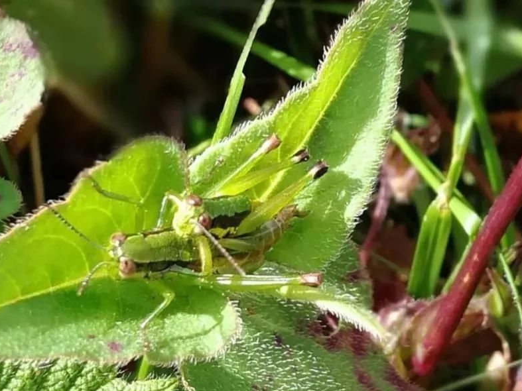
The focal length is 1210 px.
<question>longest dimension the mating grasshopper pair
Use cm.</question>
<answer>Roughly 2.9 centimetres.</answer>
